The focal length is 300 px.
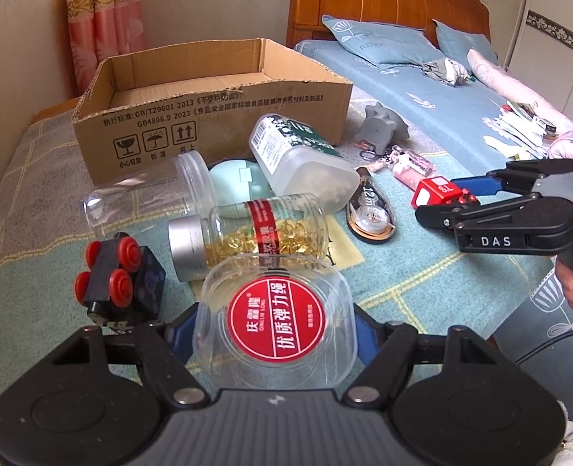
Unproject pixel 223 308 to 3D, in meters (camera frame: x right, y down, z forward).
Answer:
(-0.028, 0.033, 0.126)

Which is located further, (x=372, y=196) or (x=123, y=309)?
(x=372, y=196)

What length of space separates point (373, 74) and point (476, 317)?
0.976 meters

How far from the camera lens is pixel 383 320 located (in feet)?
0.589

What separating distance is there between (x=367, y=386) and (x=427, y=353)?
0.030m

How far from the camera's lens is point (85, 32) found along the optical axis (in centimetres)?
46.5

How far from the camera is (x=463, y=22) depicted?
140.2cm

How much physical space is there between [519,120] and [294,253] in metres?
0.996

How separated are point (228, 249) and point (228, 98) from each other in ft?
0.428

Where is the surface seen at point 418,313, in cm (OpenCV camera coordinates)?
(9.0, 5.4, 18.4)

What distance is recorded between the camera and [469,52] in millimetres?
1320

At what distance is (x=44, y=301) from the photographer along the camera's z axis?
6.08 inches

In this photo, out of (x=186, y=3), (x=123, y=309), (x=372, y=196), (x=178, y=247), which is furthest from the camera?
(x=186, y=3)

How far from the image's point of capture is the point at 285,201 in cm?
17.9

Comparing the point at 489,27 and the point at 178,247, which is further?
the point at 489,27

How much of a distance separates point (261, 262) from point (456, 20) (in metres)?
2.238

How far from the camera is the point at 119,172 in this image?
0.218m

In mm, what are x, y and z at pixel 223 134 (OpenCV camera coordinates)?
(-53, -84, 242)

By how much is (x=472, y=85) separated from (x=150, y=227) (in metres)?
1.580

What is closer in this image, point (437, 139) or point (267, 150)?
point (267, 150)

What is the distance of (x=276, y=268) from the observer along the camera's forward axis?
0.142m

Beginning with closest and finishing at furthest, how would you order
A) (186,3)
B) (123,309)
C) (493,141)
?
1. (123,309)
2. (493,141)
3. (186,3)

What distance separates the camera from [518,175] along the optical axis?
19.8cm
